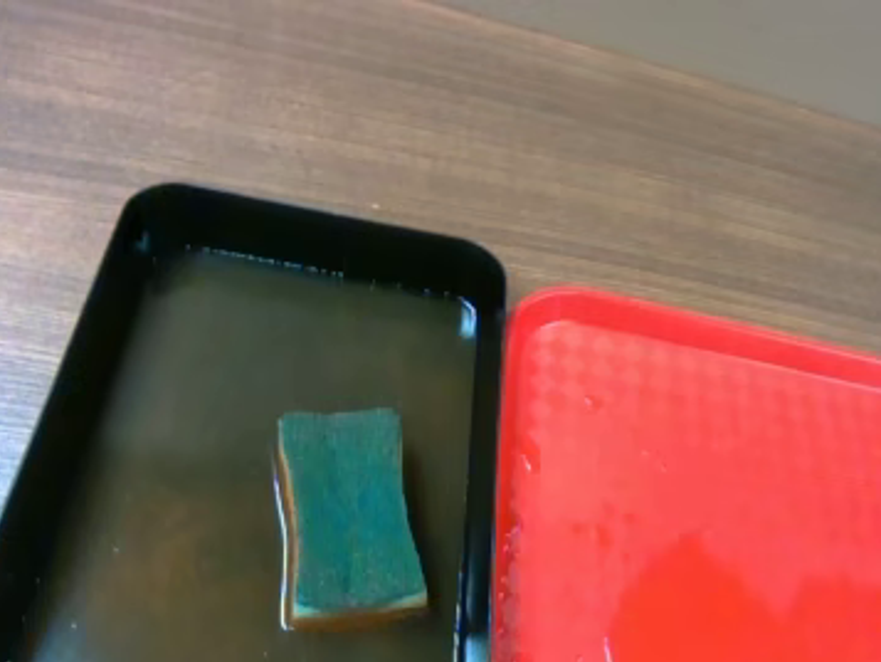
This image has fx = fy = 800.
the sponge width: 5.3 cm.
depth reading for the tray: 34.8 cm.
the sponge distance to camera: 33.8 cm.
